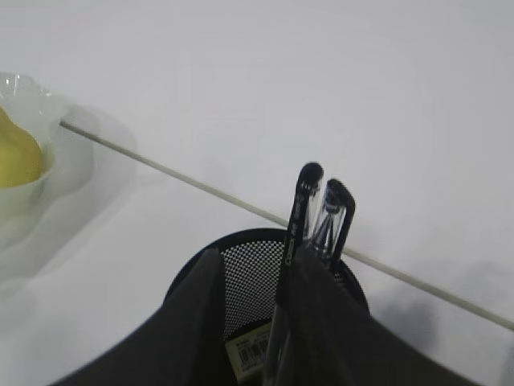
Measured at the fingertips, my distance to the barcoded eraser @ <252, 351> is 10.2cm.
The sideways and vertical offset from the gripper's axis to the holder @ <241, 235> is 0.5cm to the left and 2.4cm down.
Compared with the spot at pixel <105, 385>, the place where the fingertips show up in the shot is higher.
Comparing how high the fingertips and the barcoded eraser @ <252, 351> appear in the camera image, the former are higher.
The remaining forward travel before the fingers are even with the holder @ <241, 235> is 5.2cm.
